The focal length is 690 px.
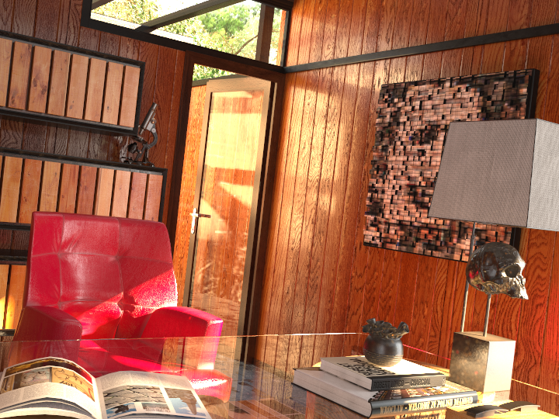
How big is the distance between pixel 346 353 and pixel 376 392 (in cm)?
58

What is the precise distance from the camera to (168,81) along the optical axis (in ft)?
13.2

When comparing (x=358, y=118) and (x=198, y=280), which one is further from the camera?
(x=198, y=280)

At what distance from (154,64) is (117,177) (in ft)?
2.63

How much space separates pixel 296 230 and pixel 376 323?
98.8 inches

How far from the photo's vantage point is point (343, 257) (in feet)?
12.9

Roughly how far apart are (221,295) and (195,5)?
1.92m

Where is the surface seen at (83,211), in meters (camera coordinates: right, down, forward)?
(-0.99, 0.01, 3.43)

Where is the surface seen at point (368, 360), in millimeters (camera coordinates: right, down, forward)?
(226, 385, 1769)

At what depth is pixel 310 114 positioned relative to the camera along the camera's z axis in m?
4.27

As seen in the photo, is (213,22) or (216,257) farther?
(216,257)

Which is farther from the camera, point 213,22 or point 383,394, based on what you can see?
point 213,22

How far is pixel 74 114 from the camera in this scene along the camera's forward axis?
11.1 ft

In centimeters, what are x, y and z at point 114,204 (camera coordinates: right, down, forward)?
(-85, -3, 353)

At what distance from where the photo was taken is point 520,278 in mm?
1898

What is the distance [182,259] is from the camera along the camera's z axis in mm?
5393

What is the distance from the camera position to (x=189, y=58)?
4075 millimetres

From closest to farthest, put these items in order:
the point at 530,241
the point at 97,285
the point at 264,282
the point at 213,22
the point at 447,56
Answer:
1. the point at 97,285
2. the point at 530,241
3. the point at 447,56
4. the point at 213,22
5. the point at 264,282

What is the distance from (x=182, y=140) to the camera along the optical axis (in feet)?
13.4

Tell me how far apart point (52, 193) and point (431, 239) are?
1.86m

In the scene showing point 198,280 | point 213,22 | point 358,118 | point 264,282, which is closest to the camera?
point 358,118

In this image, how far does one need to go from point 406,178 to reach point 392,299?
25.0 inches

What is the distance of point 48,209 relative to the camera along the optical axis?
10.9 feet
